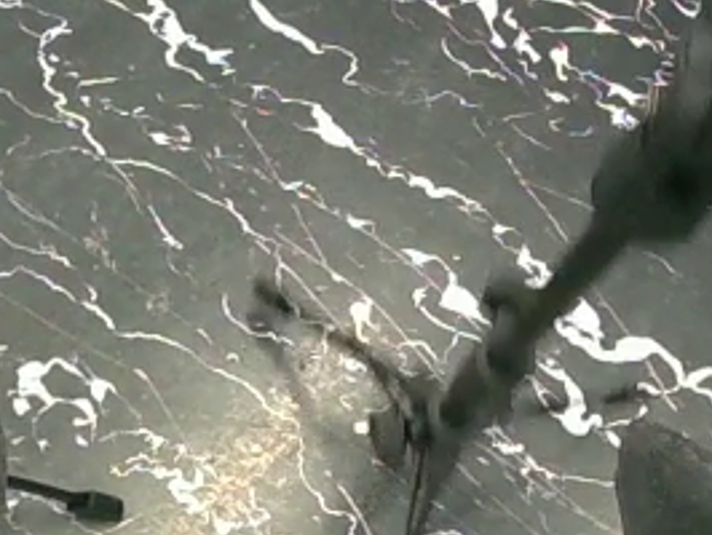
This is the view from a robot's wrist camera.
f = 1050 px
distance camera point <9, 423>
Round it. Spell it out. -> Forty-five centimetres
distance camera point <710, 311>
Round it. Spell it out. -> Fifty-two centimetres
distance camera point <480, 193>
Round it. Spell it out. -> Fifty-three centimetres
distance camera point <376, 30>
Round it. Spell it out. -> Fifty-six centimetres
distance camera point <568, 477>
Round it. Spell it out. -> Forty-eight centimetres
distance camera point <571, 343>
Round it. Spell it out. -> Fifty-one centimetres
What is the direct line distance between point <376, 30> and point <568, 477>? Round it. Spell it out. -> Twenty-five centimetres
